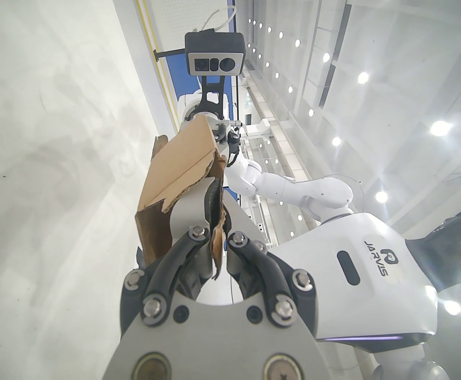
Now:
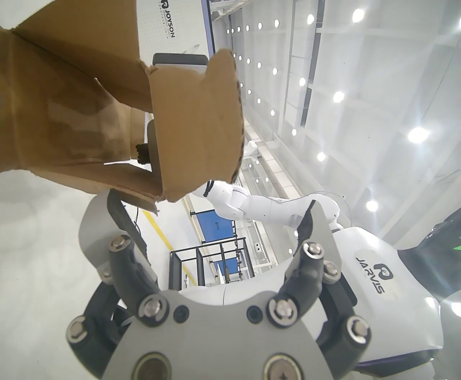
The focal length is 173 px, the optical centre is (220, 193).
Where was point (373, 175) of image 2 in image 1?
[387, 166]
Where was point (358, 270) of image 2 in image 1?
[365, 252]
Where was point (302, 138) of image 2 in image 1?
[319, 120]
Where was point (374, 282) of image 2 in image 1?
[379, 265]
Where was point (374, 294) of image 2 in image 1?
[378, 276]
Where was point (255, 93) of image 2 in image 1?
[273, 66]
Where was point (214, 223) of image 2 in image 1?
hidden
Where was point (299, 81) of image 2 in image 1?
[323, 56]
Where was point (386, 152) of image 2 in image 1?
[405, 142]
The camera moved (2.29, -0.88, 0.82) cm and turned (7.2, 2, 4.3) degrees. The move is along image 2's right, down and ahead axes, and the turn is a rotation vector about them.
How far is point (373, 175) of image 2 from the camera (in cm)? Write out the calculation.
In image 1: (387, 166)
Lens distortion: too large to triangulate
Depth by eye ≈ 365.2 cm
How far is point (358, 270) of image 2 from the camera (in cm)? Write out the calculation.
In image 1: (365, 252)
Lens distortion: too large to triangulate
Depth by eye ≈ 31.5 cm
